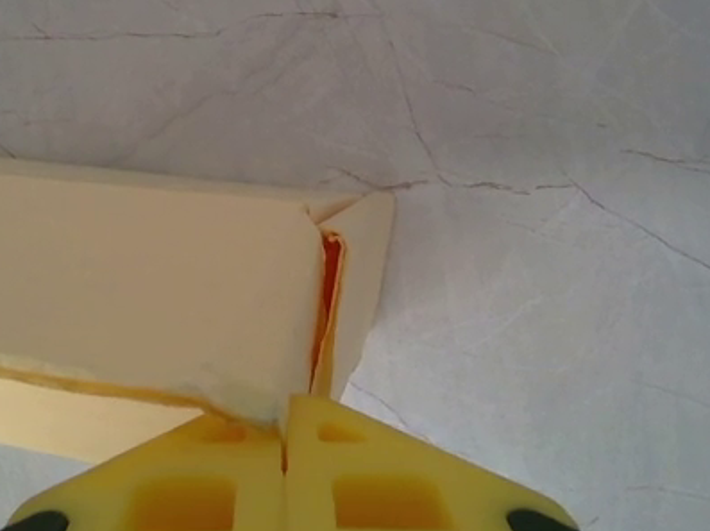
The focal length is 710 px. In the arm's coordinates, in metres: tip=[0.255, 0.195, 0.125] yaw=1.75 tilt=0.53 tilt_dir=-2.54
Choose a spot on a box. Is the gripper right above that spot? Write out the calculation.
Box: at (15, 258)
Spot straight below the gripper: (375, 298)
Error right in the image ~ -0.038 m
Error up in the image ~ 0.023 m
Image right, in the arm's axes = (cos(yaw), sin(yaw)) = (cos(1.75), sin(1.75)) = (-0.178, 0.984)
Image up, in the arm's axes = (-sin(yaw), cos(yaw)) = (-0.984, -0.178)
Move = error right * image right + error up * image up = -0.038 * (-0.178, 0.984) + 0.023 * (-0.984, -0.178) = (-0.016, -0.041) m
Goal = tip + move = (0.255, 0.195) + (-0.016, -0.041) = (0.239, 0.154) m
Length of the move = sqrt((-0.016)**2 + (-0.041)**2) = 0.044 m
Lined up (within 0.02 m)? 0.044 >= 0.02, so no
